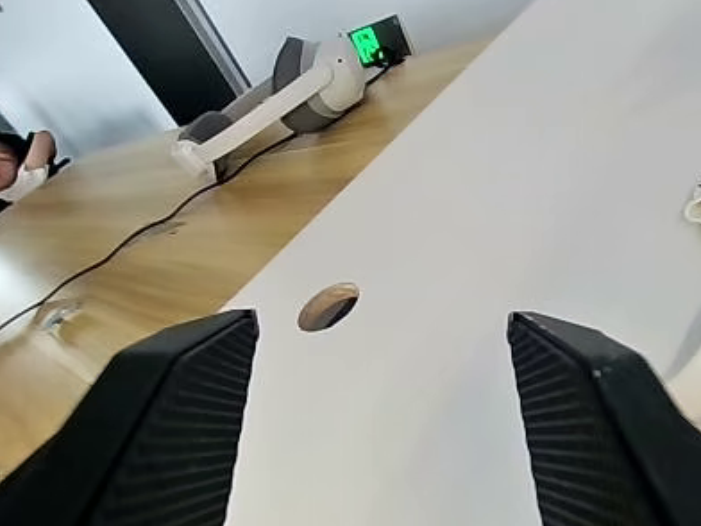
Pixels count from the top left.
Input: Which object lies further away from the lens, the spot at pixel (367, 521) or the spot at pixel (608, 365)?
Output: the spot at pixel (367, 521)
Input: Work out how much farther the spot at pixel (290, 99) lies from the camera than the spot at pixel (369, 453) does. Give it in cm.
Output: 43.3 centimetres
Input: What is the depth value of the spot at pixel (553, 167), in cm?
Output: 36.7 centimetres
Input: What is the distance between the camera and the spot at pixel (492, 70), in cm?
Output: 57.9 centimetres
Input: What's the camera's distance to the spot at pixel (326, 274), in cm?
Output: 41.2 centimetres
Input: What's the length of the vector from the spot at pixel (369, 453) to the spot at pixel (290, 99), in cm?
Output: 52.6 centimetres
